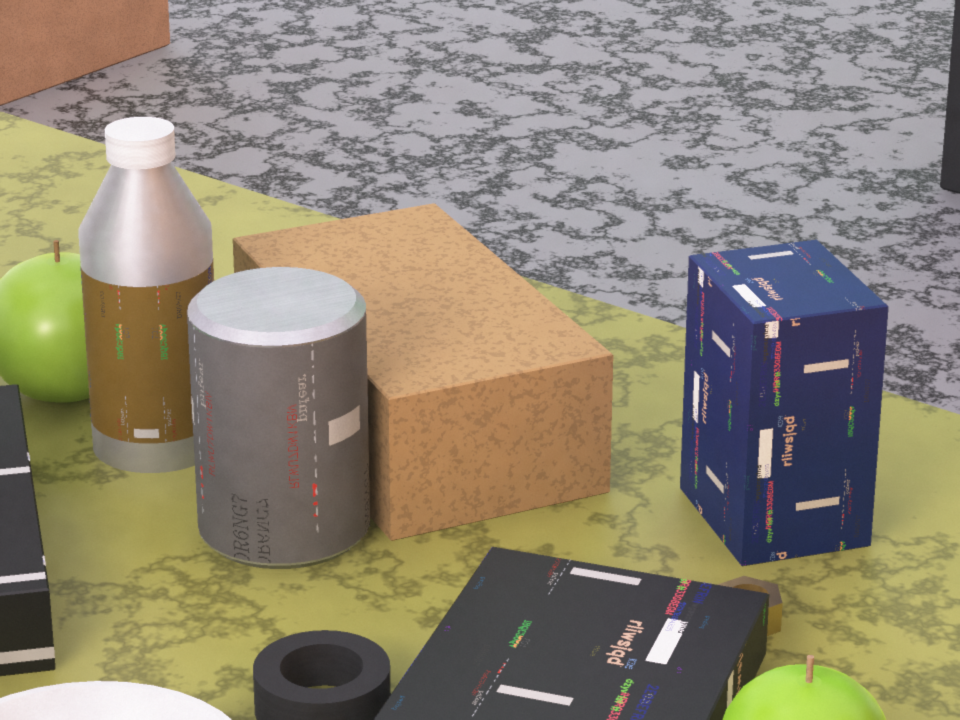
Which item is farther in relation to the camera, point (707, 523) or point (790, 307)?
point (707, 523)

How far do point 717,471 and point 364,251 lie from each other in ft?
0.716

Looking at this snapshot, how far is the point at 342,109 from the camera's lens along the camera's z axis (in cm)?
377.1

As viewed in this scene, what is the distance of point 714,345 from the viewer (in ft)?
3.689

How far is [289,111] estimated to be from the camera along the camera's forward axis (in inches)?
148.15

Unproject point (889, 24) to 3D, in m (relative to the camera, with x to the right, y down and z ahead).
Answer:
(0.631, -0.517, 4.116)

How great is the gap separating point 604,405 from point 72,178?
18.79 inches

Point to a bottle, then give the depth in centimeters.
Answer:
(142,299), 116.6 centimeters

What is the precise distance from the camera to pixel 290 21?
4124 mm

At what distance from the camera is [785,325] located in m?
1.083

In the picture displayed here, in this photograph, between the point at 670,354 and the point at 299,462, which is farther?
the point at 670,354

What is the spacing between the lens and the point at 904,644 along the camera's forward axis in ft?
3.517

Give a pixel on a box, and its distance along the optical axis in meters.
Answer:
[782,400], 1.098 meters

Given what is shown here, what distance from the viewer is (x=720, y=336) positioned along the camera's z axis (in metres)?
1.116

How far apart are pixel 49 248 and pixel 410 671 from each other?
0.513 metres

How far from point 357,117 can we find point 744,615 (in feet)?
9.037

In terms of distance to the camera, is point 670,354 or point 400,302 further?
point 670,354

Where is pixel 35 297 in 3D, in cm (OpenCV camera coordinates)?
(-20.5, -2.9, 122.9)

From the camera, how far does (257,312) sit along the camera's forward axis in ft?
3.593
